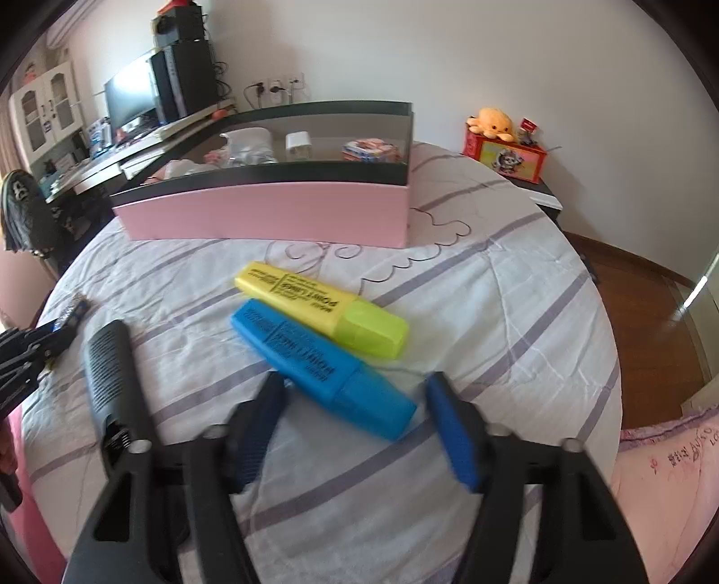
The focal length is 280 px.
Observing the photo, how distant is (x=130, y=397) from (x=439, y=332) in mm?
169

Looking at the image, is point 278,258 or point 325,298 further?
point 278,258

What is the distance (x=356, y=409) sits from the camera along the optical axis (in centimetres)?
10.0

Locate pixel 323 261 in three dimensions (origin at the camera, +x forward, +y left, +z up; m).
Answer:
(0.174, 0.019, 0.029)

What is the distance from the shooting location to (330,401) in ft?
0.34

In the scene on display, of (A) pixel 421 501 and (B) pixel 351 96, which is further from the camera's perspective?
(B) pixel 351 96

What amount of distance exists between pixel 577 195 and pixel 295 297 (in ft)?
5.45

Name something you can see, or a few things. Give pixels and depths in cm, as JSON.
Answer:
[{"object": "blue plastic highlighter marker", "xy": [321, 366], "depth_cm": 11.1}, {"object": "red box", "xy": [523, 163], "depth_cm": 86.7}]

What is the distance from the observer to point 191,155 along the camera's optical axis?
0.28 m

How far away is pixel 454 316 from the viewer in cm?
14.0

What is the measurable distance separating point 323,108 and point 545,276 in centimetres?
33.1

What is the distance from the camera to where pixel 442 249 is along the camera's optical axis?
17.6 centimetres

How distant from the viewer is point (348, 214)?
16.5 centimetres

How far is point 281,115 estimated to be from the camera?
312 mm

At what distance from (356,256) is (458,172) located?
168 millimetres

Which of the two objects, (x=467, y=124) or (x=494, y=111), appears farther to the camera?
(x=467, y=124)

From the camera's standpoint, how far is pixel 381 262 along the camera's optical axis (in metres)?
0.17

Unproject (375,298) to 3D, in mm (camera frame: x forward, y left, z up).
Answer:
(152, -12, 5)
